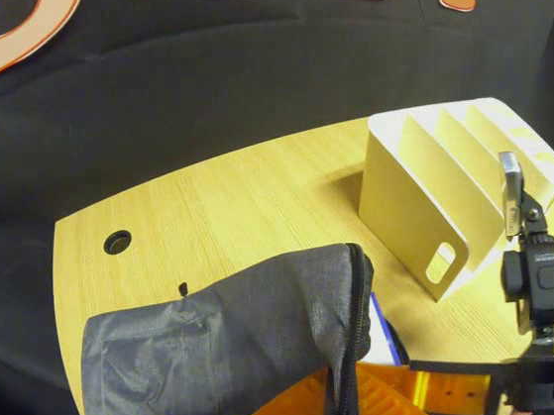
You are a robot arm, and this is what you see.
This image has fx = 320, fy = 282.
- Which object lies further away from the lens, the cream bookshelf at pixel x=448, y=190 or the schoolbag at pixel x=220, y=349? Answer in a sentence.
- Of the cream bookshelf at pixel x=448, y=190 and the schoolbag at pixel x=220, y=349, the more remote from the camera is the cream bookshelf.
